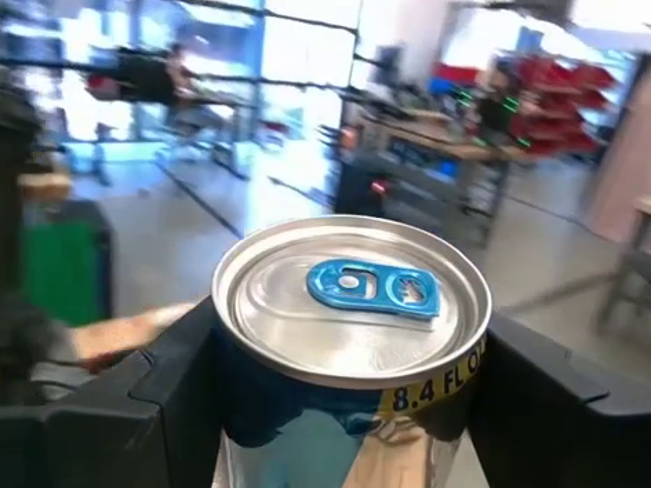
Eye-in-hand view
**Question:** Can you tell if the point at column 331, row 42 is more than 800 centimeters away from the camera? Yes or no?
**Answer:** no

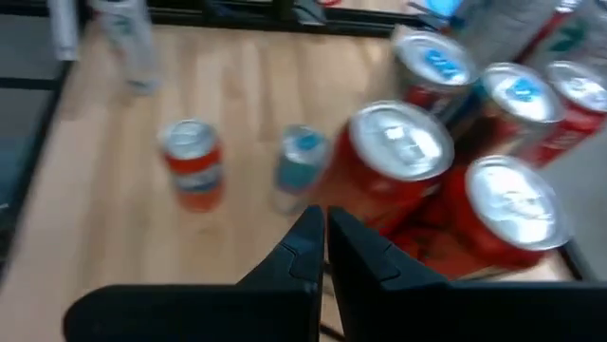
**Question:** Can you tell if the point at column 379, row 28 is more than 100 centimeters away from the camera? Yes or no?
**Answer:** no

